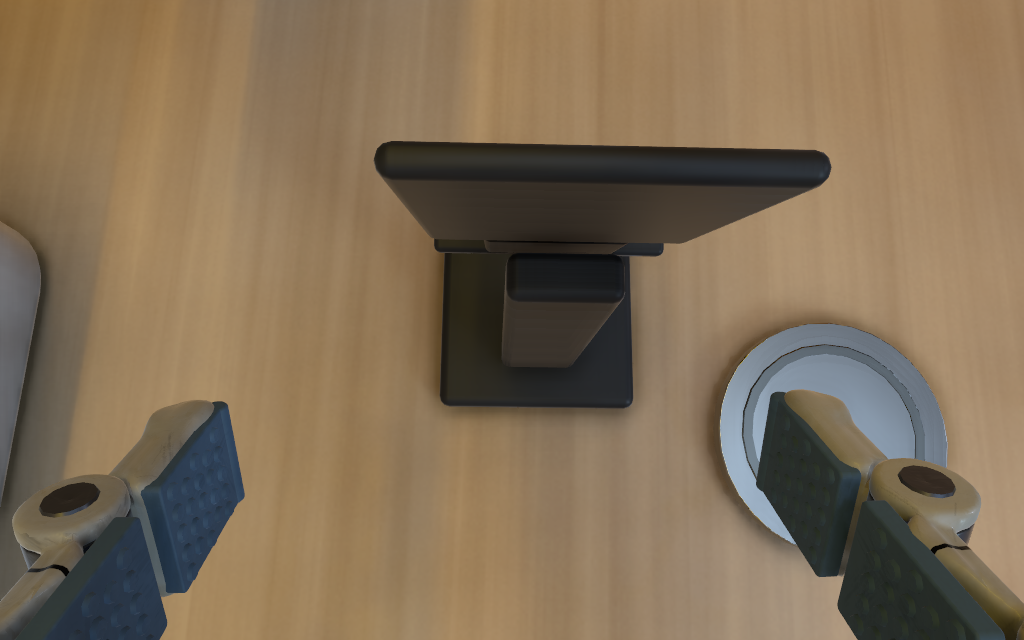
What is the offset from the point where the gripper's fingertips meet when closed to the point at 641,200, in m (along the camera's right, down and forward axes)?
(0.024, -0.045, -0.022)

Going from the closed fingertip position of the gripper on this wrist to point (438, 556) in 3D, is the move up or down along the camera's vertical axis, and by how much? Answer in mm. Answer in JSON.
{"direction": "down", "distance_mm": 65}

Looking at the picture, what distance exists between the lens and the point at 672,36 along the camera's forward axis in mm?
305

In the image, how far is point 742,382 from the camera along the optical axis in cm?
26.6

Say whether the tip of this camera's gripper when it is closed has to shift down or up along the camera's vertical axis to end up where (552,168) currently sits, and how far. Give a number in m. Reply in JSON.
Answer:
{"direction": "up", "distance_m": 0.047}

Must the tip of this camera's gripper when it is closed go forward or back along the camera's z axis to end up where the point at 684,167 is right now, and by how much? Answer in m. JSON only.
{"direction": "back", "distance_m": 0.037}

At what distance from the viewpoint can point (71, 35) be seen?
0.298m

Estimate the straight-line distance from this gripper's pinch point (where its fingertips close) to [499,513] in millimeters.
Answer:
132

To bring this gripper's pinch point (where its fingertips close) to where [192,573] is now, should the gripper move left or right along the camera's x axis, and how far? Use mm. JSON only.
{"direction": "left", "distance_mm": 53}

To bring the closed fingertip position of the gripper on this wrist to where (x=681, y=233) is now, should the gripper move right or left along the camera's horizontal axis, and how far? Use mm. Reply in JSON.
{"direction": "right", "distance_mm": 42}

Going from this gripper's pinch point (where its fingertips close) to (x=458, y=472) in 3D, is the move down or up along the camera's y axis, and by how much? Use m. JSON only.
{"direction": "down", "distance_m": 0.035}

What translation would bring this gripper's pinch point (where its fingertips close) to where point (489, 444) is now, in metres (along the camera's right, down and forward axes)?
(-0.007, 0.024, 0.127)

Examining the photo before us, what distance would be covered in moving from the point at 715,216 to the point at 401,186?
0.063 m

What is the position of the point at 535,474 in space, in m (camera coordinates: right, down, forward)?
(0.009, 0.060, 0.263)

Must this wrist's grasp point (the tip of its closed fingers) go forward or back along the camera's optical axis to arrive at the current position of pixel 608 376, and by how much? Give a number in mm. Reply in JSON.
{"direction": "forward", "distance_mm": 125}

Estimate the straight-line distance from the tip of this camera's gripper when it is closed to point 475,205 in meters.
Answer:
0.048

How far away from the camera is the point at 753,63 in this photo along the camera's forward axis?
303mm

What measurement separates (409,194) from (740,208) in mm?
59

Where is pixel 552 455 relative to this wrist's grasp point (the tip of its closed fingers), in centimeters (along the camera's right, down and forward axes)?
(1.8, 2.8, 12.7)

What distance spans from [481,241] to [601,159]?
0.111 m
